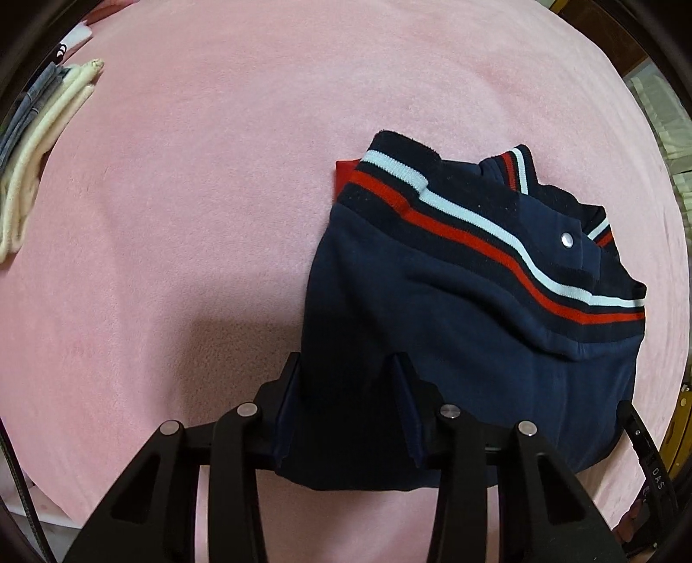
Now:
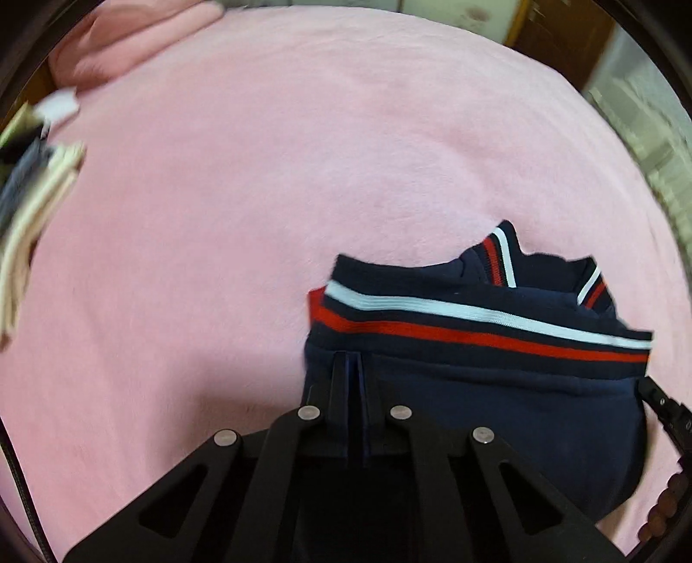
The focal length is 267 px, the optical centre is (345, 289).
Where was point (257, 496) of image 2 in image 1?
on the gripper
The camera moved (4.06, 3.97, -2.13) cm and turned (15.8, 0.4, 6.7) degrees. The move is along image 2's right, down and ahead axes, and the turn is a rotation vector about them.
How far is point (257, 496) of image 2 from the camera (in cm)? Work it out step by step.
In image 1: it moves with the camera, so can't triangulate
Estimated depth ≈ 4.2 cm
